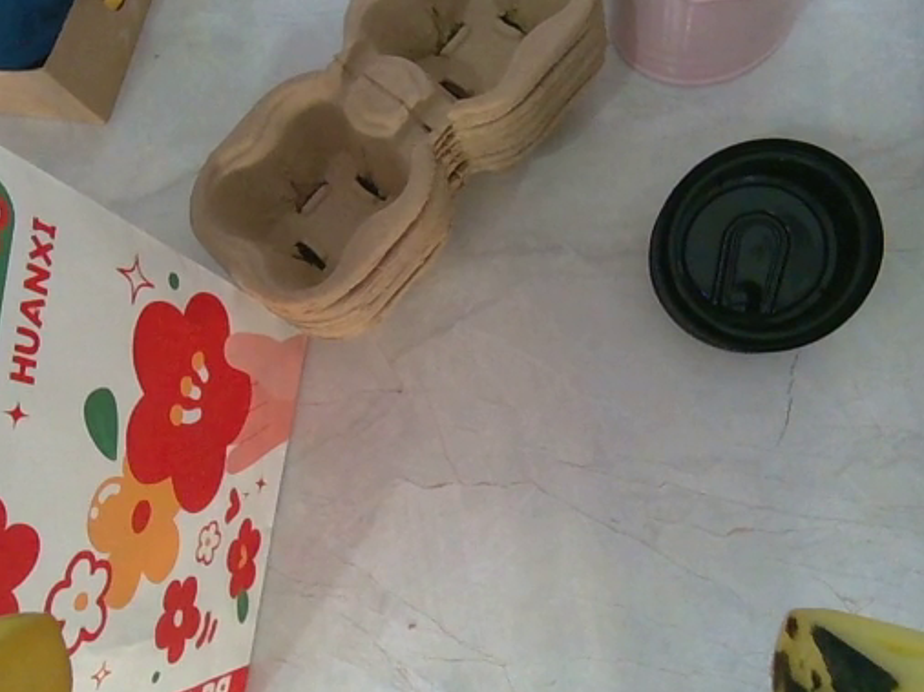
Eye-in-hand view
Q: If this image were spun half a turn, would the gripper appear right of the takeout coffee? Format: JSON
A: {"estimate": "yes"}
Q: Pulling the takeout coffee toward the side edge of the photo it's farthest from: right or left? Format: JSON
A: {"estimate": "left"}
